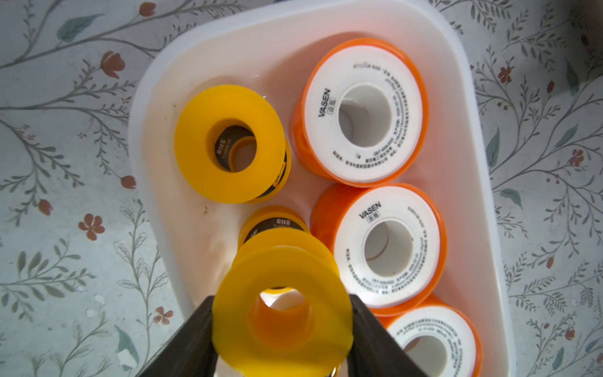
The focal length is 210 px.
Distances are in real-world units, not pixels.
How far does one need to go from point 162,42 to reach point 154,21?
0.014 m

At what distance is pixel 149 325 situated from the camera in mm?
158

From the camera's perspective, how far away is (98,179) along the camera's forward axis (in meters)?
0.147

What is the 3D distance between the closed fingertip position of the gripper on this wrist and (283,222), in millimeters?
56

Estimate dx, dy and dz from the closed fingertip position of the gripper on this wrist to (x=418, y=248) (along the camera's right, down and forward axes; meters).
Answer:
(0.078, -0.016, 0.030)

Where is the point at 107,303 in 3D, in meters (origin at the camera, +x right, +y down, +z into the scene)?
(-0.131, 0.080, 0.154)

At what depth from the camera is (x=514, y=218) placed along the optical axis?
18.4 cm

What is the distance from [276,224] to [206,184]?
2.09 inches

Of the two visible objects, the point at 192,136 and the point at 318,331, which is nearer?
the point at 318,331

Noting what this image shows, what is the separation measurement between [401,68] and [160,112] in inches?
5.06

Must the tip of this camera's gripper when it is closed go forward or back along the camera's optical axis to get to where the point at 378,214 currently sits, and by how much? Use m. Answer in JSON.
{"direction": "forward", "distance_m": 0.028}

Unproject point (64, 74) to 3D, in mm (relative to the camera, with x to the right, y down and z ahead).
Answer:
(-147, -70, 139)

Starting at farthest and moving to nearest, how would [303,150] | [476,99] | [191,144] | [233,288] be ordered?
[476,99], [303,150], [191,144], [233,288]

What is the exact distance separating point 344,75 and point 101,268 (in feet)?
0.662

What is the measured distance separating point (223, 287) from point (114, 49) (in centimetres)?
16.6

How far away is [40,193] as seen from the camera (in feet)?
0.471

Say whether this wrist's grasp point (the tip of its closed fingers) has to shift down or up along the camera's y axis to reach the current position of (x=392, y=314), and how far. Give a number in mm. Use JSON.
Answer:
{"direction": "down", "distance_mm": 19}

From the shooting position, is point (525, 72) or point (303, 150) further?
point (525, 72)

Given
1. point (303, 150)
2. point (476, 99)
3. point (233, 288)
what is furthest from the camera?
point (476, 99)

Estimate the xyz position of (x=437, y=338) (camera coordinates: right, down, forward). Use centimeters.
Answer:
(9.2, 8.6, 12.8)

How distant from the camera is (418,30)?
0.114 metres

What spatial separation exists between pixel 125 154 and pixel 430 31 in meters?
0.200

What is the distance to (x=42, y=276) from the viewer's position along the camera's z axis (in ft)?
0.485

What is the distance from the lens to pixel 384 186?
0.403 feet

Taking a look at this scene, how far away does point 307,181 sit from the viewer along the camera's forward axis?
0.158m

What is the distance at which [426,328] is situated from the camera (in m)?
0.125

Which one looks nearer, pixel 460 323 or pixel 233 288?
pixel 233 288
